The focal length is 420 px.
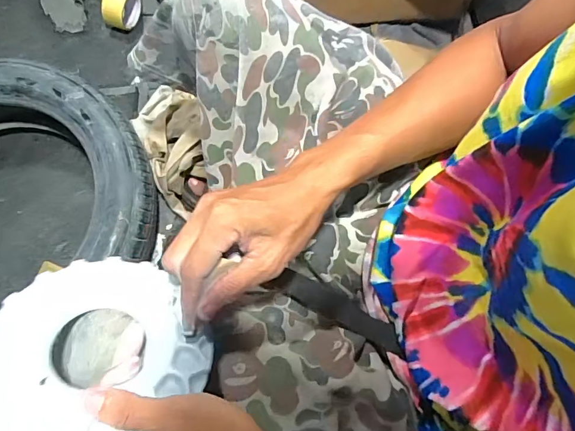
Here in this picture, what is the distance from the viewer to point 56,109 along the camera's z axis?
0.638m

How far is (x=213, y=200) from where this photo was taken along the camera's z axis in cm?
31.1

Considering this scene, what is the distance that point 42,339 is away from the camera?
29.8 centimetres

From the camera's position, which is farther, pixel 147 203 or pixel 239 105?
pixel 147 203

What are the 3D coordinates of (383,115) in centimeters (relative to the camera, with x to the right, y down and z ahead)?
(8.0, -8.8, 37.3)

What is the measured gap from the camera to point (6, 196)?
2.404 feet

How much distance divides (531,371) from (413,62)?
732 millimetres

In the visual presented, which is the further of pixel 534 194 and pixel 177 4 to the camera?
pixel 177 4

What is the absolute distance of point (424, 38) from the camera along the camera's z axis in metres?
0.988

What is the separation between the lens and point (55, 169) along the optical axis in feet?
2.472

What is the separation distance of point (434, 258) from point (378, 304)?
0.068 meters

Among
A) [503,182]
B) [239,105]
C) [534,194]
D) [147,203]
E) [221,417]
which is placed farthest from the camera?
[147,203]

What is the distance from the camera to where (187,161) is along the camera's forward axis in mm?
697

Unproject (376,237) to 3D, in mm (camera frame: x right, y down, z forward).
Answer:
(86, 21, 449)

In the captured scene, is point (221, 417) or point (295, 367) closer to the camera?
point (221, 417)

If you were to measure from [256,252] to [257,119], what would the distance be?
0.157 meters

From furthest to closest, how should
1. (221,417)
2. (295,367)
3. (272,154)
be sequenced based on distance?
(272,154)
(295,367)
(221,417)

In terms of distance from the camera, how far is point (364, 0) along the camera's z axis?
34.19 inches

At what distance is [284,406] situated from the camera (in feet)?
1.171

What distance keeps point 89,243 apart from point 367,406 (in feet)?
1.415

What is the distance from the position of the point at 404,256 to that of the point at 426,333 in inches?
2.57

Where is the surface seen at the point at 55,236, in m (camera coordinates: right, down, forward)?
(-0.439, 0.041, 0.735)
